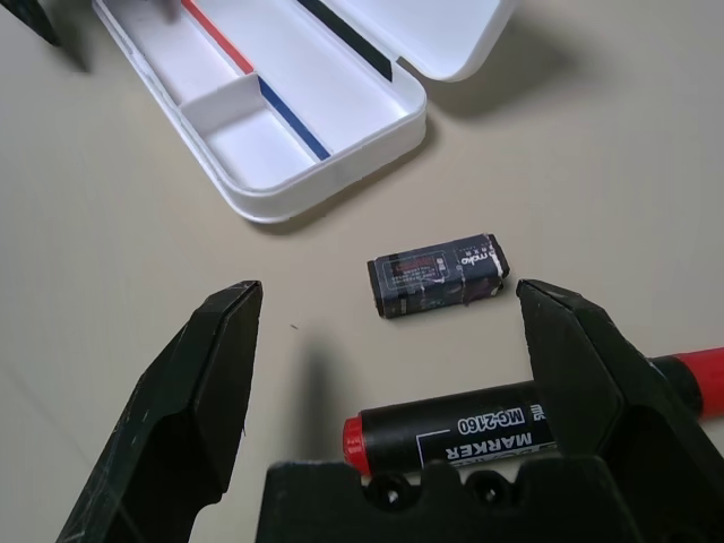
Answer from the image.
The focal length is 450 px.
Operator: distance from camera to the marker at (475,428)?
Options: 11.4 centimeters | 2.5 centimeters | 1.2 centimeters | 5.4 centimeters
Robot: 11.4 centimeters
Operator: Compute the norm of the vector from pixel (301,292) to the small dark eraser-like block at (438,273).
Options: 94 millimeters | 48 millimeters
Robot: 48 millimeters
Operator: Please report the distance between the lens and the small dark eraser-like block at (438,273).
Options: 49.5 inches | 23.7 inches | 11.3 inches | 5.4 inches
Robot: 5.4 inches
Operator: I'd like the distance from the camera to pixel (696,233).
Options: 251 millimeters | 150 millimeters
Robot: 150 millimeters
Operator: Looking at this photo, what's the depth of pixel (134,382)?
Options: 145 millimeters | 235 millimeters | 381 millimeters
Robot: 145 millimeters
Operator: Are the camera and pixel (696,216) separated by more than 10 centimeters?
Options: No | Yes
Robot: Yes
